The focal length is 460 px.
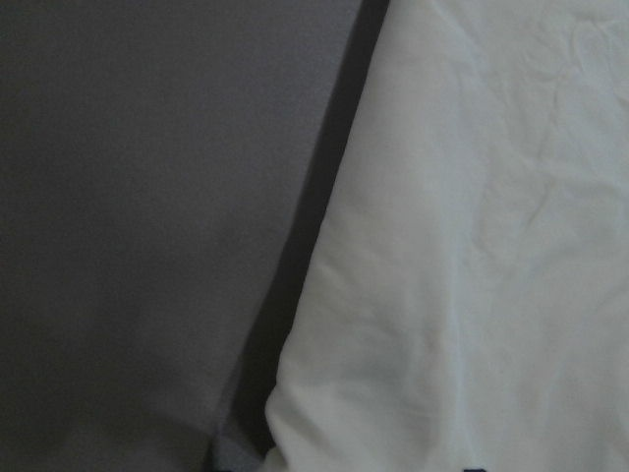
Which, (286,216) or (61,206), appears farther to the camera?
(286,216)

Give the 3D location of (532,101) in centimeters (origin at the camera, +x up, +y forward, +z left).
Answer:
(5.9, 19.6, -9.3)

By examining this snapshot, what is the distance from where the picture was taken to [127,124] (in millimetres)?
138

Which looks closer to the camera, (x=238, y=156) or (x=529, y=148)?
(x=238, y=156)

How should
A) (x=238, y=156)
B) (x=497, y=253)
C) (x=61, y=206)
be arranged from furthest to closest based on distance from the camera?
(x=497, y=253) → (x=238, y=156) → (x=61, y=206)

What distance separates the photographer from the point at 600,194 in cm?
21.3

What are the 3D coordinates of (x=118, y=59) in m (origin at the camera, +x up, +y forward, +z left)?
(0.054, 0.137, 0.059)

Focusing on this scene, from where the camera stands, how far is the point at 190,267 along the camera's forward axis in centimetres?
14.4

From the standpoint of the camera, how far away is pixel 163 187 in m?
0.143

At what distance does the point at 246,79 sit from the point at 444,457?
14.2 centimetres

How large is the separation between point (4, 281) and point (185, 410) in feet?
0.202

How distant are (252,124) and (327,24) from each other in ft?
0.157

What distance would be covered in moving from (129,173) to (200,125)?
2.8 cm

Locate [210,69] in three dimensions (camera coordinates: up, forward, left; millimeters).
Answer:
(56, 150, 34)

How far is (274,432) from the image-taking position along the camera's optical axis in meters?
0.133

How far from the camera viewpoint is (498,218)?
0.186 meters

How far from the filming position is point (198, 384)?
141 mm

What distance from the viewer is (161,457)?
135 millimetres

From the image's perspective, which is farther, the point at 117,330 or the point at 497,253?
the point at 497,253

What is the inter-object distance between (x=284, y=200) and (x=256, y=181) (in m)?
0.012

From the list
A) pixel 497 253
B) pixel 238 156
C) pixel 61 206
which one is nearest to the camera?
pixel 61 206

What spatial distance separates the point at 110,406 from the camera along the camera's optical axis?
0.129 m
